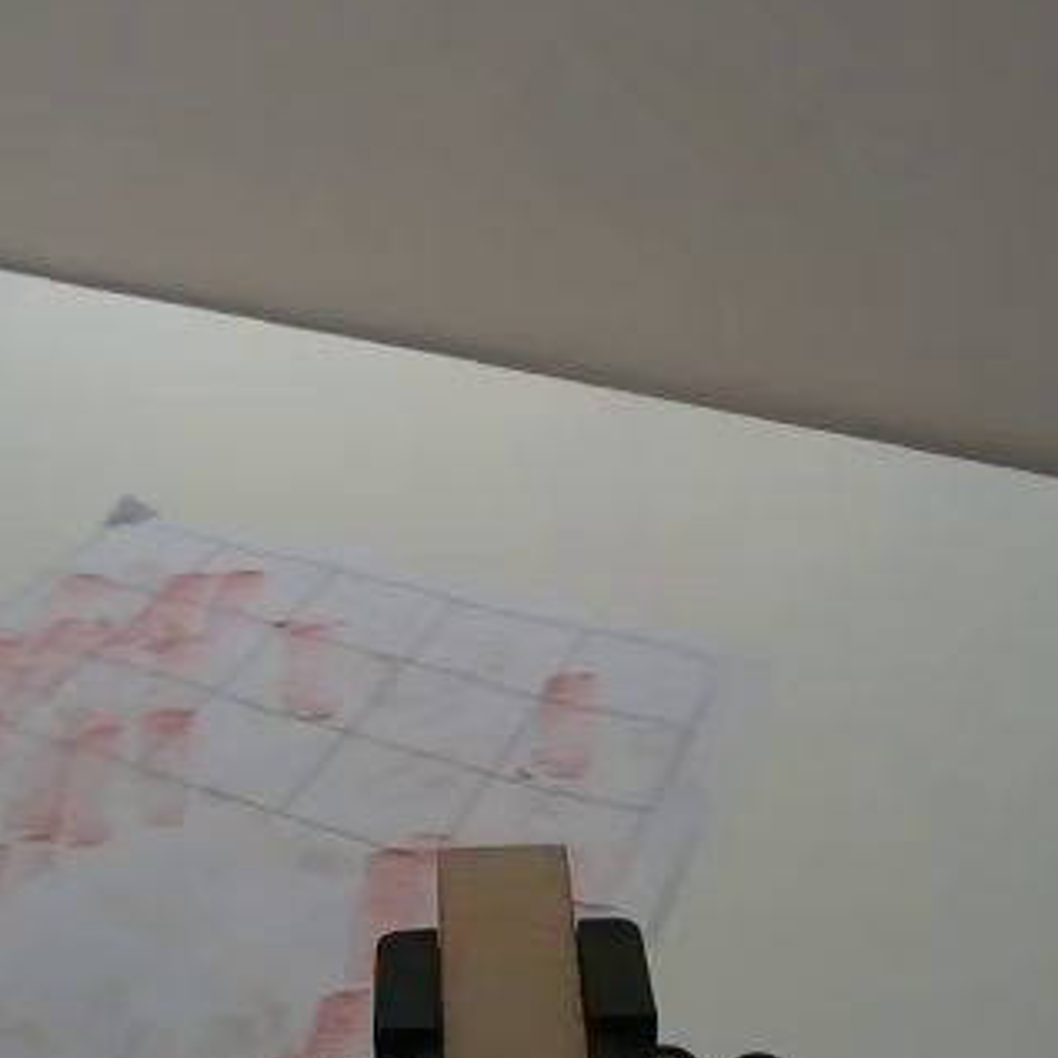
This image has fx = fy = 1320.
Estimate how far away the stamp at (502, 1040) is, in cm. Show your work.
True span ≈ 1.7 cm
Edges: (445, 1043), (588, 1037)
Span in the image = sqrt((588 - 445)^2 + (1043 - 1037)^2) = 143 px
Depth = focal length * true span / span in the image = 1320 * 1.7 / 143 = 15.7 cm
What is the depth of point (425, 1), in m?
0.45
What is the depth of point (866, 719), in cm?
33.6
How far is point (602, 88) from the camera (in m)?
0.44
